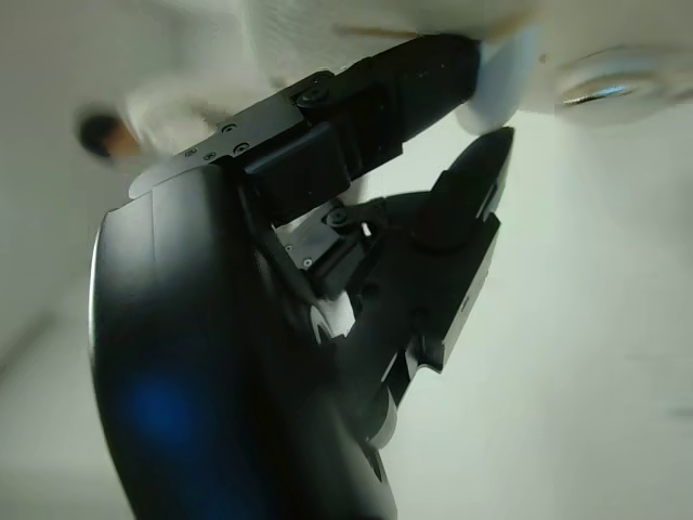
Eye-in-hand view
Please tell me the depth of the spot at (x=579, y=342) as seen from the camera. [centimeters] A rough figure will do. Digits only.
15

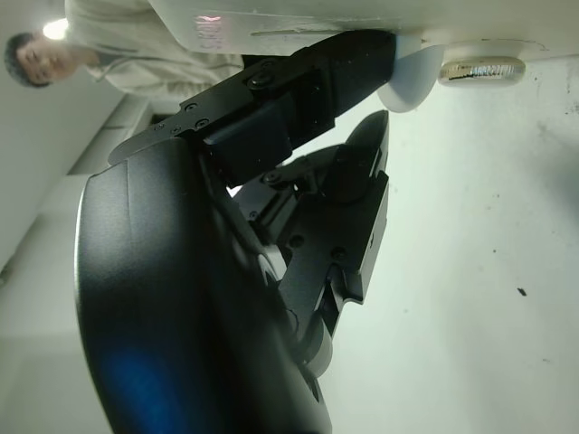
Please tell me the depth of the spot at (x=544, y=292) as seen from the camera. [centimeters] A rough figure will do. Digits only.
12

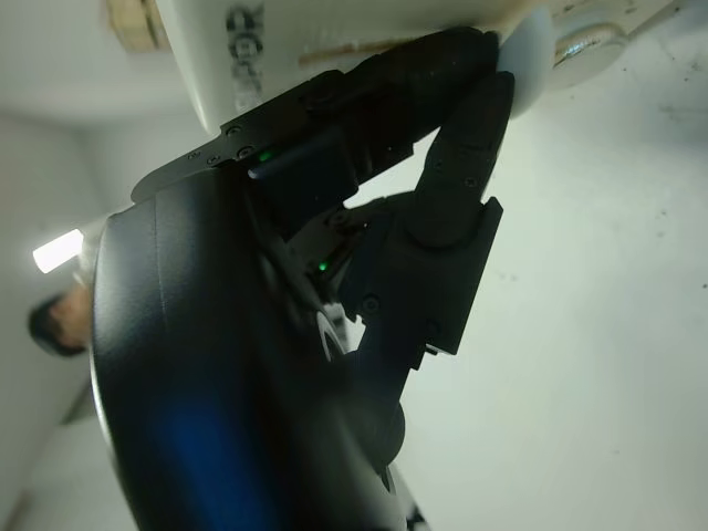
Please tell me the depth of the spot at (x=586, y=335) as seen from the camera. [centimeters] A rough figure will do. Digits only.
16

